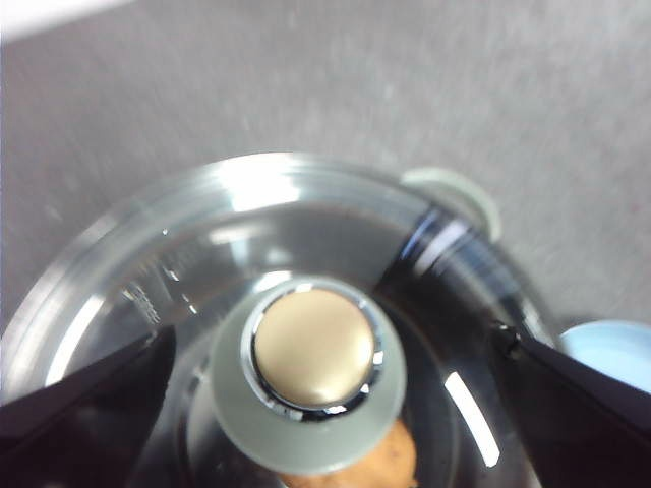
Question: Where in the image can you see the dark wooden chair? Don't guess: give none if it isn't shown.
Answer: none

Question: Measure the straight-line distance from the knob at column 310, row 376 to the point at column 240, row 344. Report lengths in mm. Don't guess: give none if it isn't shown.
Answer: 28 millimetres

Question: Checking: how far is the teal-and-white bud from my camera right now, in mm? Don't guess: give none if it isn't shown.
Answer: none

